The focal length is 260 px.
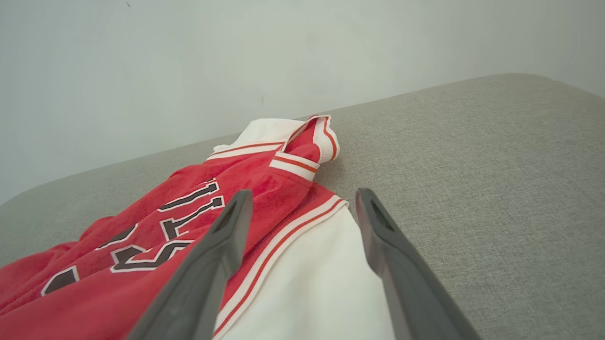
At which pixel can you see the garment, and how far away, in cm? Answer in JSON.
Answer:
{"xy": [184, 218], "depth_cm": 23.7}

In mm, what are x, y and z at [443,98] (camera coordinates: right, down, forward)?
(198, -100, 364)

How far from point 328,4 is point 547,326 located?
0.559 metres

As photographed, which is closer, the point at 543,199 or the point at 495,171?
the point at 543,199

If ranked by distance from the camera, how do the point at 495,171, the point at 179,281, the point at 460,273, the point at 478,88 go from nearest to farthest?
the point at 179,281 → the point at 460,273 → the point at 495,171 → the point at 478,88

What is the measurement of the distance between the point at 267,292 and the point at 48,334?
0.157 m

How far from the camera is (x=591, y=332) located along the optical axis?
112 millimetres

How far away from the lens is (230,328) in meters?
0.156

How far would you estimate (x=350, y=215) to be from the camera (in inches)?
7.96

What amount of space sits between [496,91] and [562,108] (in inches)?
3.33

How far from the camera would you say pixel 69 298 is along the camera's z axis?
0.186 meters

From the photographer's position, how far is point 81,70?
1.940 ft

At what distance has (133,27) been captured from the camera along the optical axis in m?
0.546

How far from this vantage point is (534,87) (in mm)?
338

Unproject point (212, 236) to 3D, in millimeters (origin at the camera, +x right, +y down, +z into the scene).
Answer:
(-29, 22, 84)

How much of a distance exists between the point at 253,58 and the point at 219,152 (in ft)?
1.055

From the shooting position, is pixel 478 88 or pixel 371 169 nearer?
pixel 371 169

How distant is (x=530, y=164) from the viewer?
20.9cm
